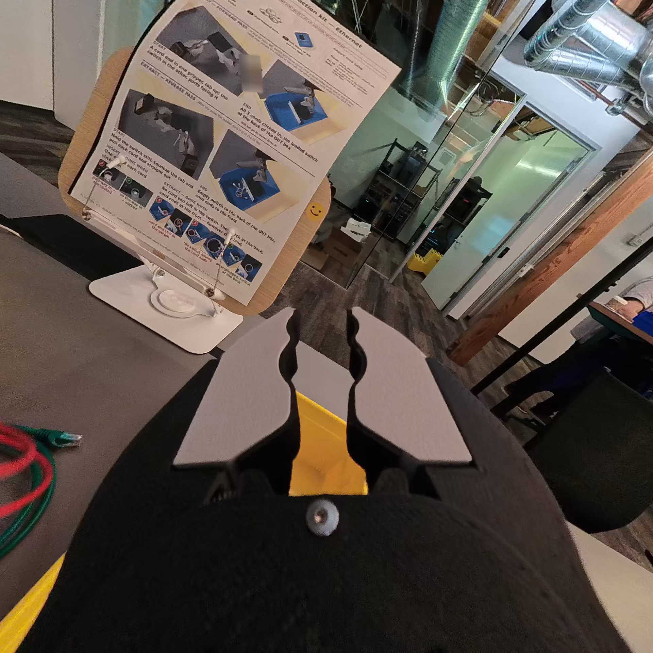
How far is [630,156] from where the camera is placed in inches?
116.11

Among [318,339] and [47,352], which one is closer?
[47,352]

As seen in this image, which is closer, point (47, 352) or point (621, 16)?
point (47, 352)

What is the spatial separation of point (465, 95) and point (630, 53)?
3.289 meters

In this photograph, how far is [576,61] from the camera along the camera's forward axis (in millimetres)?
2307

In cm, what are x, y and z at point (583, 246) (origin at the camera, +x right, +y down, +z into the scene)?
(208.9, -65.1, 222.7)

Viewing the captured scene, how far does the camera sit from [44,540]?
0.241 m

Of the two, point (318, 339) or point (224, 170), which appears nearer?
point (224, 170)

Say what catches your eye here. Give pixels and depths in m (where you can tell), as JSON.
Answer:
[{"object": "green cord", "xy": [46, 436]}, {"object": "black chair", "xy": [600, 459], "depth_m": 0.902}, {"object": "yellow bin", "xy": [325, 445], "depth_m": 0.399}, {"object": "red cord", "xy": [15, 467]}]

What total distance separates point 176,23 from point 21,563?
1.973 feet

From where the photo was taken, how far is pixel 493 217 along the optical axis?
3.930m

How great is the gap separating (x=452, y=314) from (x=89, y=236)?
423.5 cm

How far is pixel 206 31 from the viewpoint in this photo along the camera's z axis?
357 mm

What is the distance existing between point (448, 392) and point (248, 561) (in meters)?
0.064

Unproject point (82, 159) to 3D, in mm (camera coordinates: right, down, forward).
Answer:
(-332, -227, 372)

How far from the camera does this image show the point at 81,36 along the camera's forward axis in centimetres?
221.3

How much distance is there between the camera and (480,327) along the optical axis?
2718mm

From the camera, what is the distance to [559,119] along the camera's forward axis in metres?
2.862
